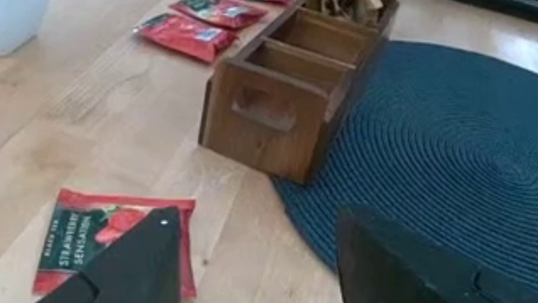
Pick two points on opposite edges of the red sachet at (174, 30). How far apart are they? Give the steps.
Physical size ≈ 7.5 cm
Opposite edges: (146, 21), (224, 48)
Apparent size = sqrt((224 - 146)^2 + (48 - 21)^2) = 83 px
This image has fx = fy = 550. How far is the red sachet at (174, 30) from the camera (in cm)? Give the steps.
Depth = focal length * physical size / apparent size = 550 * 7.5 / 83 = 49.7 cm
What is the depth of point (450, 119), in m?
0.435
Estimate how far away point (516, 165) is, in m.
0.400
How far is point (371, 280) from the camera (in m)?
0.086
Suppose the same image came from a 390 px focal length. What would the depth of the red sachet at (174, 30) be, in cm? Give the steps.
Depth = focal length * physical size / apparent size = 390 * 7.5 / 83 = 35.2 cm
